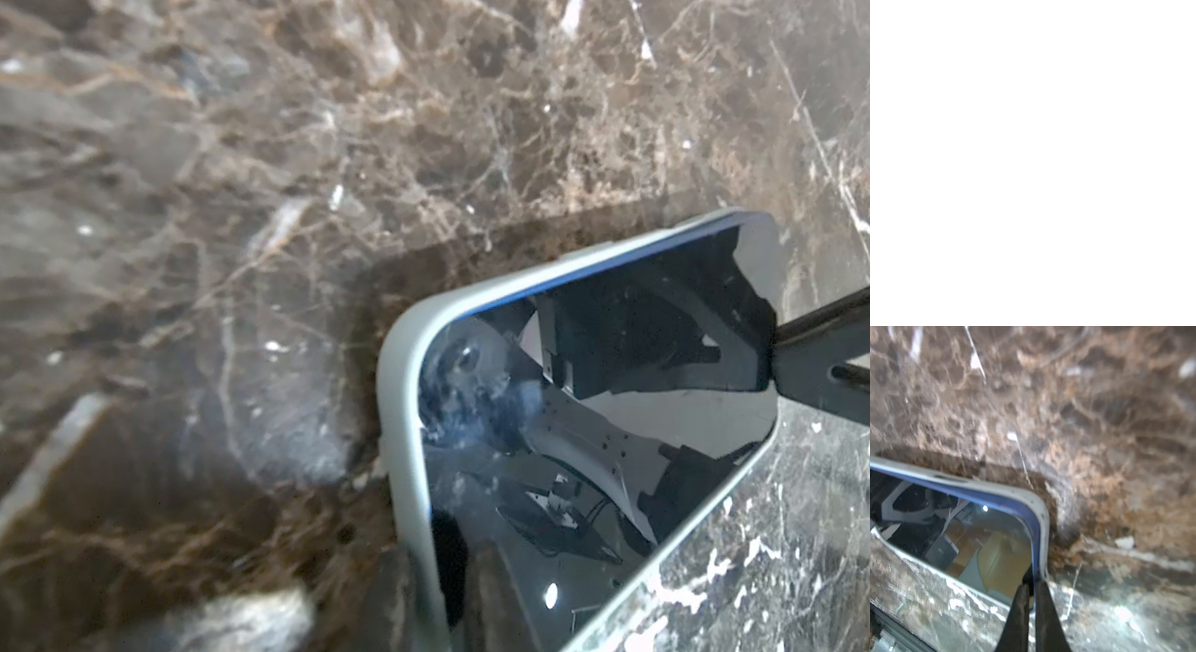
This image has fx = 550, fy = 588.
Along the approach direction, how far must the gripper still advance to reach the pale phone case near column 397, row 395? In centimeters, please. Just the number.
1.1

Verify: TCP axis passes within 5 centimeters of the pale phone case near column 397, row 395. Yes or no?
yes

